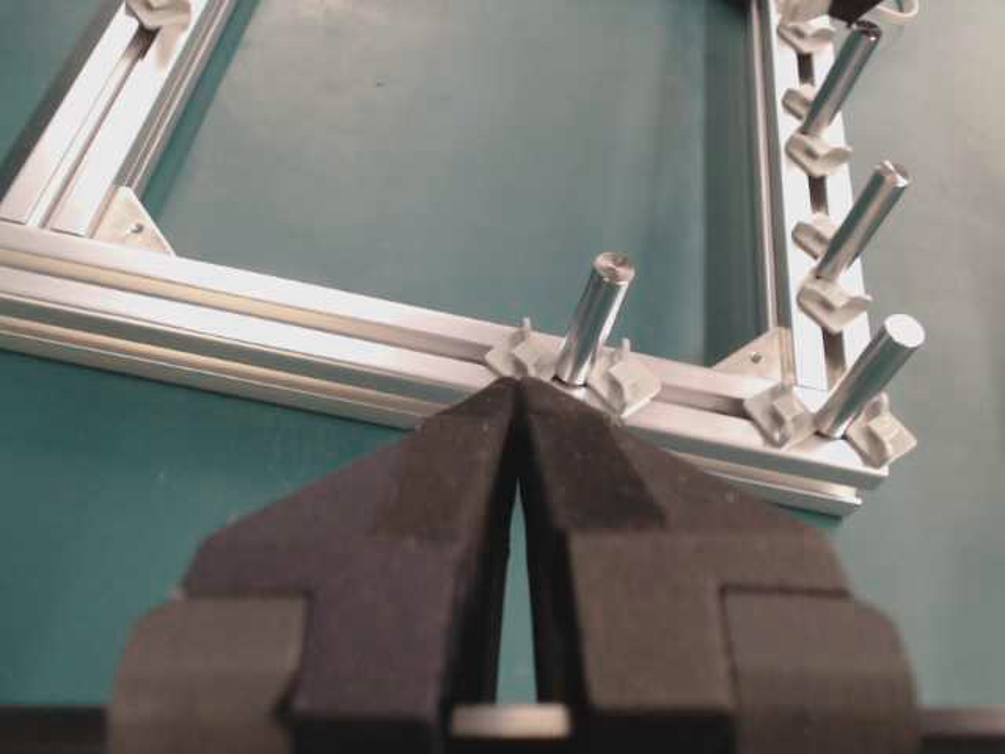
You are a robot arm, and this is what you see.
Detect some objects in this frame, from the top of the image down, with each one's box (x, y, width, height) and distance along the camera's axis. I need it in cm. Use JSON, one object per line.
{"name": "aluminum profile frame", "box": [0, 0, 887, 515], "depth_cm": 31.0}
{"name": "silver metal rod", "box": [799, 20, 82, 117], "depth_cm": 38.4}
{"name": "silver metal rod", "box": [815, 162, 94, 119], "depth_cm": 33.1}
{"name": "silver metal rod", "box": [556, 253, 80, 132], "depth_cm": 28.4}
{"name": "silver metal rod", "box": [815, 314, 110, 124], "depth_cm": 29.0}

